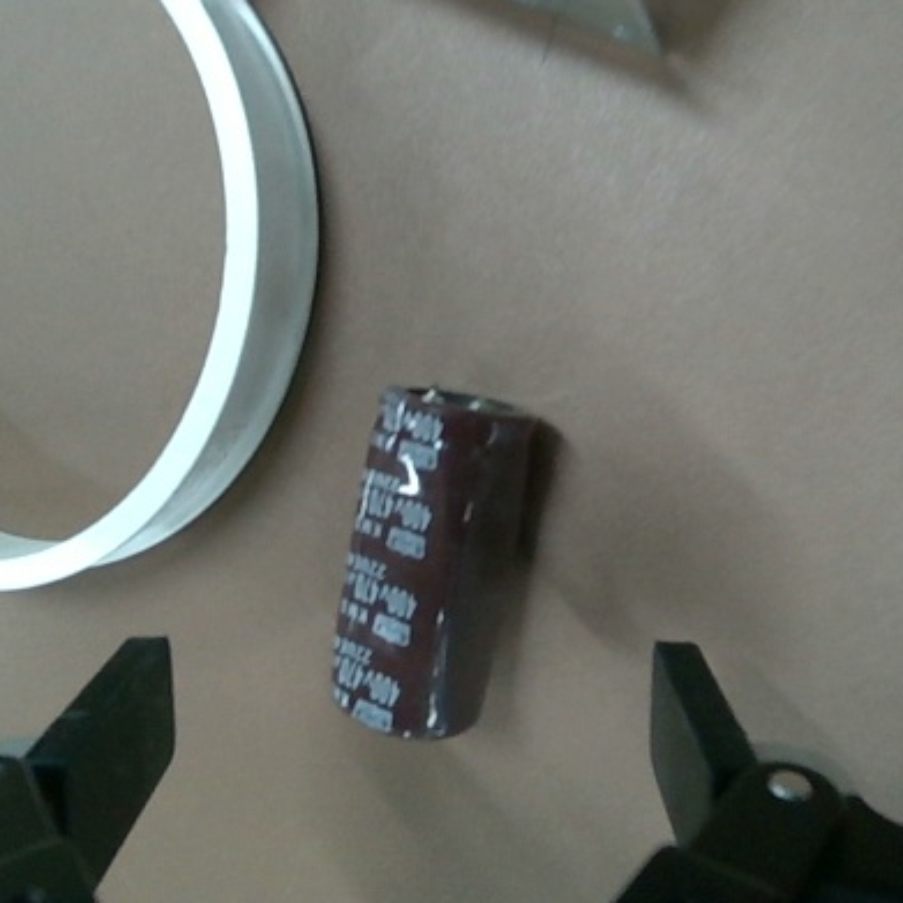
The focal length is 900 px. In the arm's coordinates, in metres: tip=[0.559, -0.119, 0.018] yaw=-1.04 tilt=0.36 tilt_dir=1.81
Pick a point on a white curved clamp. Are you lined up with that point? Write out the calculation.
White curved clamp: pixel (232, 326)
Where the gripper would land: (410, 697)
Gap right in the picture ~ -0.038 m
Gap up in the picture ~ 0.070 m
Picture right, in the arm's axes = (cos(yaw), sin(yaw)) = (cos(-1.04), sin(-1.04)) = (0.506, -0.862)
Picture up, in the arm's axes = (-sin(yaw), cos(yaw)) = (0.862, 0.506)
Move = gap right * picture right + gap up * picture up = -0.038 * (0.506, -0.862) + 0.070 * (0.862, 0.506) = (0.041, 0.068) m
Target = tip + move = (0.559, -0.119) + (0.041, 0.068) = (0.600, -0.051) m
Distance to move = sqrt(0.041**2 + 0.068**2) = 0.079 m
Lined up (within 0.02 m)? 0.079 >= 0.02, so no
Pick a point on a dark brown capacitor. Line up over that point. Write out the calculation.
Dark brown capacitor: pixel (433, 560)
Where the gripper would land: (410, 697)
Gap right in the picture ~ 0.005 m
Gap up in the picture ~ 0.026 m
Picture right, in the arm's axes = (cos(yaw), sin(yaw)) = (cos(-1.04), sin(-1.04)) = (0.506, -0.862)
Picture up, in the arm's axes = (-sin(yaw), cos(yaw)) = (0.862, 0.506)
Move = gap right * picture right + gap up * picture up = 0.005 * (0.506, -0.862) + 0.026 * (0.862, 0.506) = (0.025, 0.009) m
Target = tip + move = (0.559, -0.119) + (0.025, 0.009) = (0.584, -0.110) m
Distance to move = sqrt(0.025**2 + 0.009**2) = 0.027 m
Lined up before the move (within 0.02 m)? 0.027 >= 0.02, so no
